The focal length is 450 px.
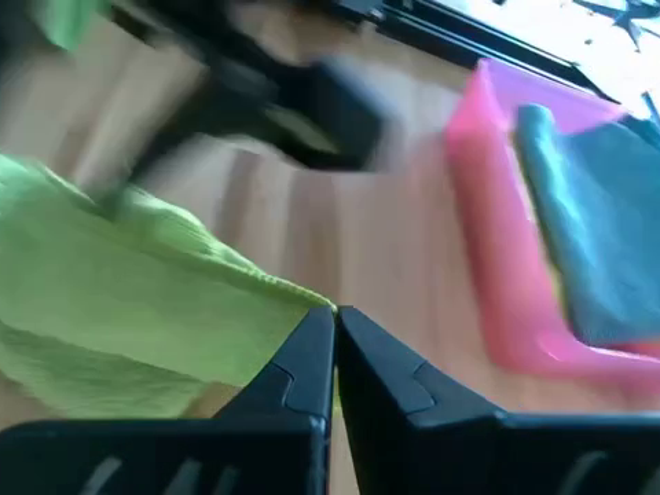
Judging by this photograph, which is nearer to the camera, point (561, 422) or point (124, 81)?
point (561, 422)

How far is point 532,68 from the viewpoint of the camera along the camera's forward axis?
549 millimetres

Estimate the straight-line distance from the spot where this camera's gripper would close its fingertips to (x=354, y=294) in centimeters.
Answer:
18.4

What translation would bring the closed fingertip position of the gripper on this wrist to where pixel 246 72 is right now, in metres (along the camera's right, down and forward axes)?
(-0.030, -0.079, 0.041)

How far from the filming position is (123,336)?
18.7cm

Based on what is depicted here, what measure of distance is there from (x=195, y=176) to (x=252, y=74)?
0.501ft

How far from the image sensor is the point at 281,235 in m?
0.29

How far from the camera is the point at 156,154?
135mm

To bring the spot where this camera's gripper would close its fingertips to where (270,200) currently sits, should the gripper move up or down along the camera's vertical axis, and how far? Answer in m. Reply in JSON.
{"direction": "up", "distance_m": 0.051}

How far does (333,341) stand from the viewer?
0.09 m

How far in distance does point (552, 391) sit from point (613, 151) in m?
0.23

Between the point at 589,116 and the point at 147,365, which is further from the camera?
the point at 589,116

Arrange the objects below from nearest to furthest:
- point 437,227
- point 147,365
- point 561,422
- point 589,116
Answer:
point 561,422 → point 147,365 → point 437,227 → point 589,116

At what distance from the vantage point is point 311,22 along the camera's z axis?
0.44 m

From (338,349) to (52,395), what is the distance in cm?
16.5

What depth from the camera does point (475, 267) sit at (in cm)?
34.3

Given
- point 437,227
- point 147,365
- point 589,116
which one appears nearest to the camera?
point 147,365

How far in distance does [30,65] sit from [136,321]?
0.715 feet

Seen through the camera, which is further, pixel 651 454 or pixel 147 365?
pixel 147 365

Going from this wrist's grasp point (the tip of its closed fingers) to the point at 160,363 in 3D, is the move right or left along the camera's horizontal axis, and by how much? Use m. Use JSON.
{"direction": "left", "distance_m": 0.076}

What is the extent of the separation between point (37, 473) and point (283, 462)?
0.067ft

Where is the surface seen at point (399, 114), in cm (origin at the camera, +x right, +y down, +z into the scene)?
(6.2, -12.2, 41.7)

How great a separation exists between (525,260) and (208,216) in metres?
0.20

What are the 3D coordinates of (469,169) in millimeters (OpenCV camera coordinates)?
(111, -63, 372)

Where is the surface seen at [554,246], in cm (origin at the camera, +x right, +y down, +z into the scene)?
(16.0, 0.0, 33.5)

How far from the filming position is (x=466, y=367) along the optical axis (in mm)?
298

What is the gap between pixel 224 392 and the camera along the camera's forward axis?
22.2cm
